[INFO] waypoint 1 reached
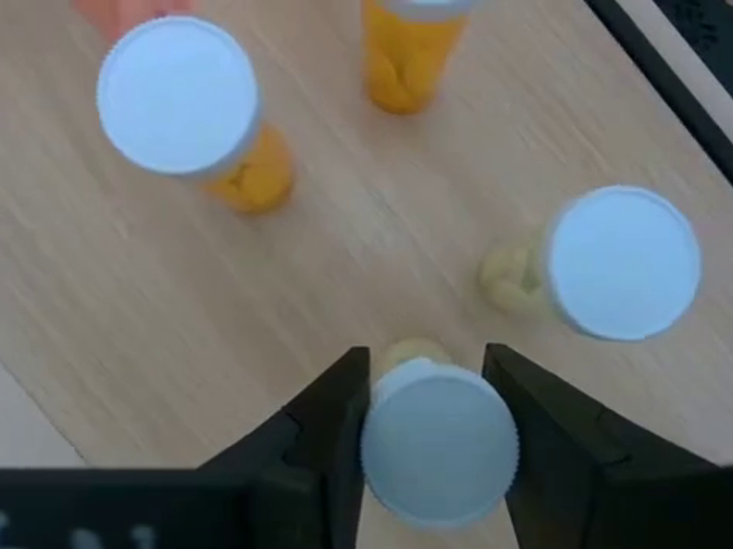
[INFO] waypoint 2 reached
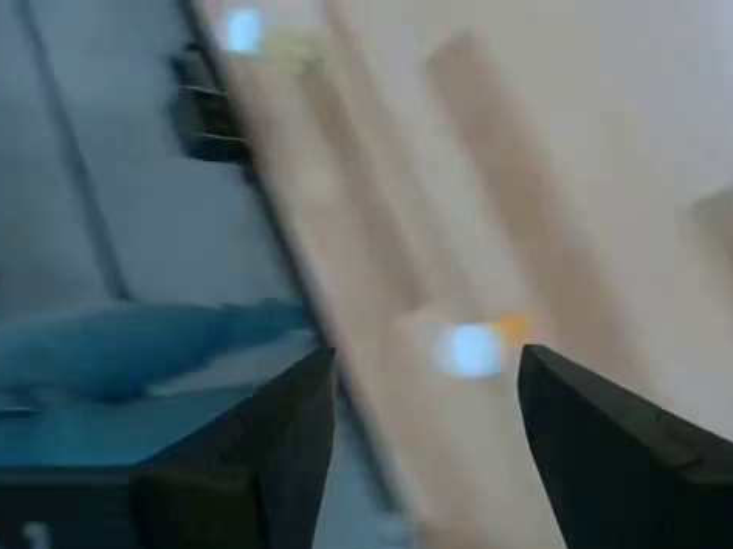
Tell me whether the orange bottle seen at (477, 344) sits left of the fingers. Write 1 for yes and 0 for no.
0
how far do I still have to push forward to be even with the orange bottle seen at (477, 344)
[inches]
5.2 in
